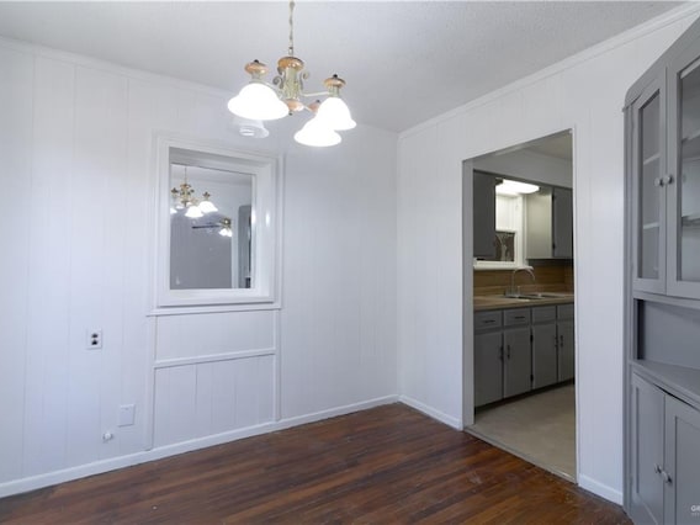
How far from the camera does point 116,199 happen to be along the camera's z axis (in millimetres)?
2660

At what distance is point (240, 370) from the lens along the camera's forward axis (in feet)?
10.1

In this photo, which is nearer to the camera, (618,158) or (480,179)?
(618,158)

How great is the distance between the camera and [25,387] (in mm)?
2411

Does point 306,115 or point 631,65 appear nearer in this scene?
point 631,65

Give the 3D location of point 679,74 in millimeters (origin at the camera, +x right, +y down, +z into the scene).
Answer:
(1347, -767, 1544)

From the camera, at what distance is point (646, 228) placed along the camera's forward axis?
1.83m

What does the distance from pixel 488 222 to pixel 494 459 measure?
216cm

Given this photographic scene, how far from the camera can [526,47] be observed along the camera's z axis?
7.53 ft

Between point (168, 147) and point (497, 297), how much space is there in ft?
11.6

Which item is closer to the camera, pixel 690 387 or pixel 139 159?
pixel 690 387

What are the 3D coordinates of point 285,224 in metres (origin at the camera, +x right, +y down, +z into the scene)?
(-0.53, -0.31, 3.28)

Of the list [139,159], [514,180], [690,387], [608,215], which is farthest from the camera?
[514,180]

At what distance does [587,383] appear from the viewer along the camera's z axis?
91.7 inches

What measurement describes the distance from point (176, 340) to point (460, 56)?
269cm

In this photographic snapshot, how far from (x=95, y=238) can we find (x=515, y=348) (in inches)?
140

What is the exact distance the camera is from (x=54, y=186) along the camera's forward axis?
2.49 m

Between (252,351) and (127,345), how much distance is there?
33.3 inches

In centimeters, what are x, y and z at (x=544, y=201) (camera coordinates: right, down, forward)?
(237, -74, 468)

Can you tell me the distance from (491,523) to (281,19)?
284cm

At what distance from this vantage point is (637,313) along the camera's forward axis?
6.38ft

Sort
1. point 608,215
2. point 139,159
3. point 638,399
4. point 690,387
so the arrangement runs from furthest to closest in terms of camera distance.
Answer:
1. point 139,159
2. point 608,215
3. point 638,399
4. point 690,387

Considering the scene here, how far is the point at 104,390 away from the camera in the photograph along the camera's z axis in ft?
8.59
